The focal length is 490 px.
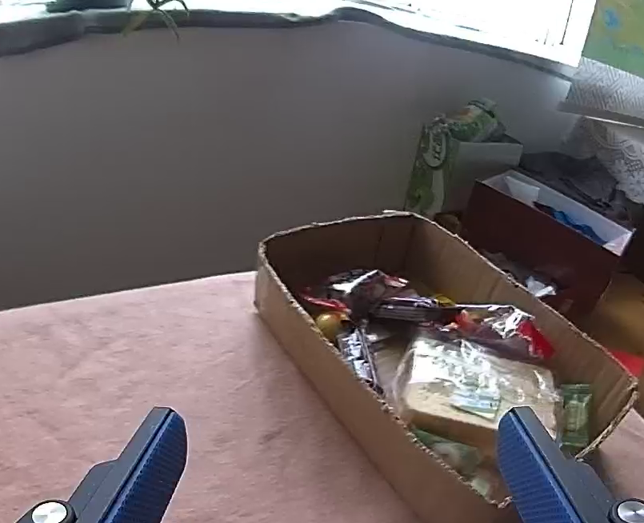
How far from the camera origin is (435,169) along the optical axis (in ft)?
3.220

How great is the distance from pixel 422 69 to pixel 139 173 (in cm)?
56.7

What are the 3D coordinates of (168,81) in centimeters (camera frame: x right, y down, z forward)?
(-24.2, -28.2, 71.2)

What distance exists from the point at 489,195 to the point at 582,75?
0.516m

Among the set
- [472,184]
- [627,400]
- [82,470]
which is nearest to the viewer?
[82,470]

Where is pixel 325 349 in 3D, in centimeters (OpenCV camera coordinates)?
(0.2, 5.2, 28.9)

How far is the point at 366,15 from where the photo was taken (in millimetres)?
795

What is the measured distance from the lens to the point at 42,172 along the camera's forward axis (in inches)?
27.02

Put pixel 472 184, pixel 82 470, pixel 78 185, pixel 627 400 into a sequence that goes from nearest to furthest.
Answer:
pixel 82 470
pixel 627 400
pixel 78 185
pixel 472 184

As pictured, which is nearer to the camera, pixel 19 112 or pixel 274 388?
pixel 274 388

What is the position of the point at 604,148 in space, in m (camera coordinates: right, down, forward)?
(0.740, -0.307, 1.123)

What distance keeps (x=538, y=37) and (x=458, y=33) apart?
1351 mm

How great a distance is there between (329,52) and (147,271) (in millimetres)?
514

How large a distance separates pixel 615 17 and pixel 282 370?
1.230 meters

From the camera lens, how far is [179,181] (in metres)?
0.816

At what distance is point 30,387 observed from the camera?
292 mm

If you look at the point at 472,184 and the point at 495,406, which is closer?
the point at 495,406

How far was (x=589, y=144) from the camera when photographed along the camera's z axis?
1.160 meters

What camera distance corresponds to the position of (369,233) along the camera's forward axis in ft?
1.410

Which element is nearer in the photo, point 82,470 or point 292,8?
point 82,470

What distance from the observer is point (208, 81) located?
2.436 feet

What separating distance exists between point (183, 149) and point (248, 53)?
19.1 cm

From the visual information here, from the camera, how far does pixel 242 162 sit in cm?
85.3
